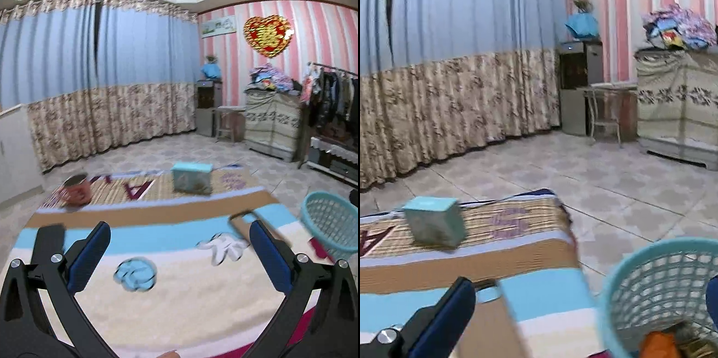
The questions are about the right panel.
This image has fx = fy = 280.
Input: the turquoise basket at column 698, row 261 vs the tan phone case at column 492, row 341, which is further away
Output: The turquoise basket.
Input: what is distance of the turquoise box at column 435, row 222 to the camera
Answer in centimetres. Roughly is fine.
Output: 45 cm.
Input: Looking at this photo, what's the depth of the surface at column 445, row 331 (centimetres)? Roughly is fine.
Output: 8 cm.
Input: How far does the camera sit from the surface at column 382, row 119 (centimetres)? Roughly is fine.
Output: 211 cm.
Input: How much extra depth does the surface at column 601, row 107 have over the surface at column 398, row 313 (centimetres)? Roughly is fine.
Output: 247 cm.
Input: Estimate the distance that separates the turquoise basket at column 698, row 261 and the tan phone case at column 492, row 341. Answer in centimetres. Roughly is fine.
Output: 30 cm.
